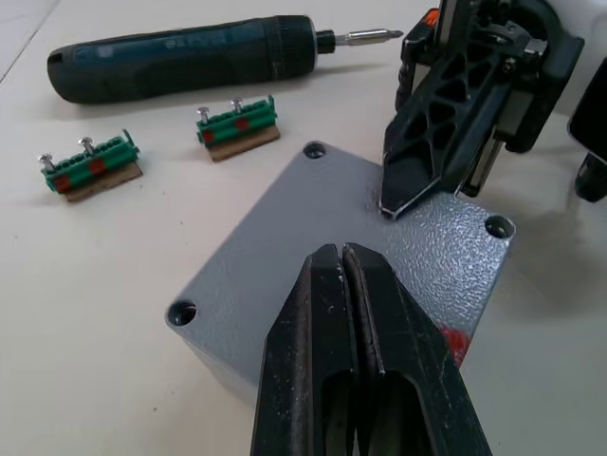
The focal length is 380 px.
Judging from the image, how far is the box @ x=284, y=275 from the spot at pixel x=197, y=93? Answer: 7.8in.
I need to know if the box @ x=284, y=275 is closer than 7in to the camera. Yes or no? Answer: Yes.
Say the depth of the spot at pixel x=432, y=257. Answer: 4.2in.
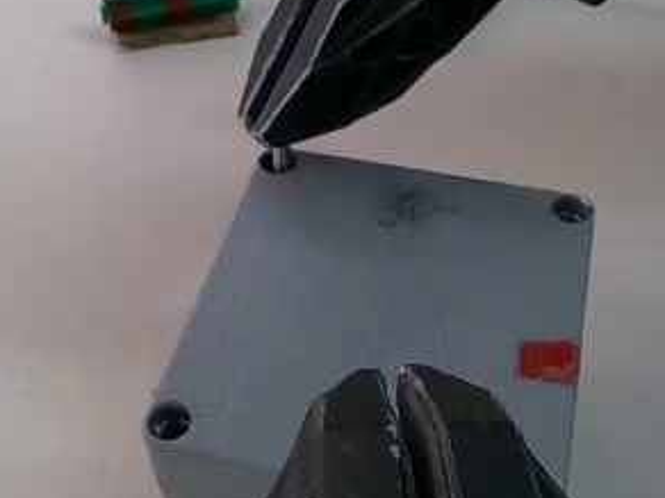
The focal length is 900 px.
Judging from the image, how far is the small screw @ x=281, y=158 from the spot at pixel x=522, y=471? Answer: 5.0in.
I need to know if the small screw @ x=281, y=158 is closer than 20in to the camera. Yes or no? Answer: Yes.
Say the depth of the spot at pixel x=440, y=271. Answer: 6.8in.
